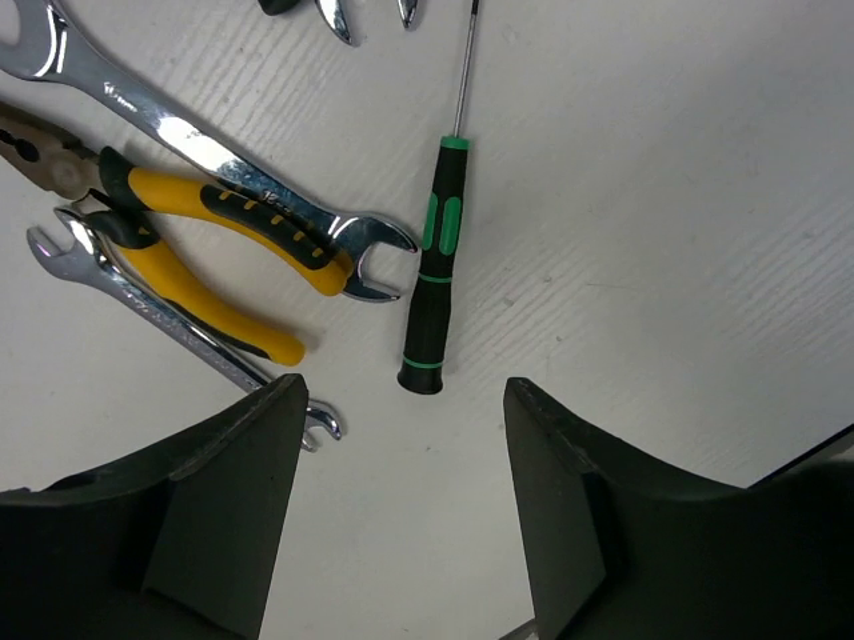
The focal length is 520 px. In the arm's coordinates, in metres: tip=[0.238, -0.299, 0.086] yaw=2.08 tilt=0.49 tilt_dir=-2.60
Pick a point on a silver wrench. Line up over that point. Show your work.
Silver wrench: pixel (51, 52)
Where the gripper would land: (410, 319)
Error right in the image ≈ -0.122 m
Error up in the image ≈ 0.092 m
Image right, in the arm's axes = (cos(yaw), sin(yaw)) = (cos(2.08), sin(2.08)) = (-0.487, 0.873)
Image up, in the arm's axes = (-sin(yaw), cos(yaw)) = (-0.873, -0.487)
Move = error right · image right + error up · image up = -0.122 · (-0.487, 0.873) + 0.092 · (-0.873, -0.487) = (-0.021, -0.151) m
Target = tip + move = (0.238, -0.299) + (-0.021, -0.151) = (0.217, -0.450) m
Distance to move = √((-0.021)² + (-0.151)²) = 0.152 m
Lined up before moving (within 0.02 m)? 0.152 ≥ 0.02, so no
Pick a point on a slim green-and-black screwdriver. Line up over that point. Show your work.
Slim green-and-black screwdriver: pixel (419, 376)
Where the gripper would land: (410, 319)
Error right in the image ≈ 0.003 m
Error up in the image ≈ -0.023 m
Image right, in the arm's axes = (cos(yaw), sin(yaw)) = (cos(2.08), sin(2.08)) = (-0.487, 0.873)
Image up, in the arm's axes = (-sin(yaw), cos(yaw)) = (-0.873, -0.487)
Move = error right · image right + error up · image up = 0.003 · (-0.487, 0.873) + (-0.023) · (-0.873, -0.487) = (0.019, 0.014) m
Target = tip + move = (0.238, -0.299) + (0.019, 0.014) = (0.257, -0.285) m
Distance to move = √(0.019² + 0.014²) = 0.024 m
Lined up before moving (within 0.02 m)? 0.024 ≥ 0.02, so no
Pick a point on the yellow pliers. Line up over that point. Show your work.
Yellow pliers: pixel (40, 147)
Where the gripper would land: (410, 319)
Error right in the image ≈ -0.130 m
Error up in the image ≈ 0.062 m
Image right, in the arm's axes = (cos(yaw), sin(yaw)) = (cos(2.08), sin(2.08)) = (-0.487, 0.873)
Image up, in the arm's axes = (-sin(yaw), cos(yaw)) = (-0.873, -0.487)
Move = error right · image right + error up · image up = -0.130 · (-0.487, 0.873) + 0.062 · (-0.873, -0.487) = (0.009, -0.144) m
Target = tip + move = (0.238, -0.299) + (0.009, -0.144) = (0.247, -0.443) m
Distance to move = √(0.009² + (-0.144)²) = 0.144 m
Lined up before moving (within 0.02 m)? 0.144 ≥ 0.02, so no
